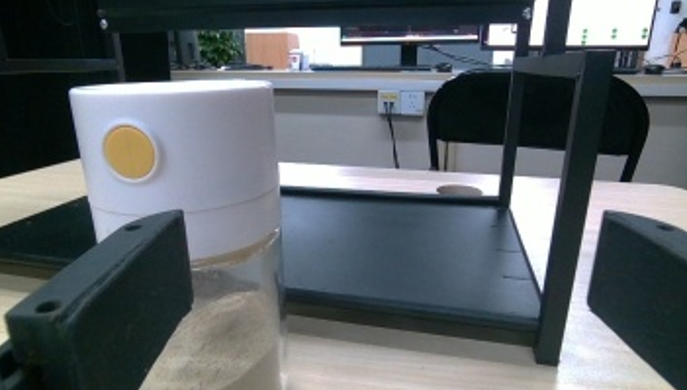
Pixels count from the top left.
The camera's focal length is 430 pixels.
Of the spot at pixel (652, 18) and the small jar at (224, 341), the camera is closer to the small jar at (224, 341).
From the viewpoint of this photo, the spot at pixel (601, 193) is 21.0 inches away.
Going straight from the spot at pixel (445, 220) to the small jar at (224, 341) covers 11.0 inches.
